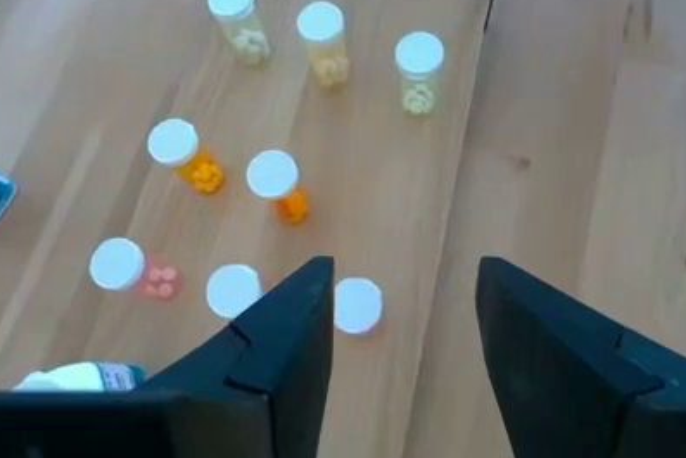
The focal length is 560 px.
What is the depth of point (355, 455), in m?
0.30
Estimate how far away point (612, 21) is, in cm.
42.9
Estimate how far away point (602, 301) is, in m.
0.36
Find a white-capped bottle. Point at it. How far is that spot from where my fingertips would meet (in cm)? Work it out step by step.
Where the fingertips would meet: at (404, 291), depth ≈ 11.0 cm
White-capped bottle: at (356, 306), depth ≈ 27.0 cm
Ahead = object depth - fingertip depth = 27.0 - 11.0 = 16.0 cm
Right of the fingertips ≈ -0.8 cm
Down from the fingertips ≈ 3.6 cm
Total distance = √(ahead² + right² + down²) = √(16.0² + (-0.8)² + 3.6²) = 16.4 cm
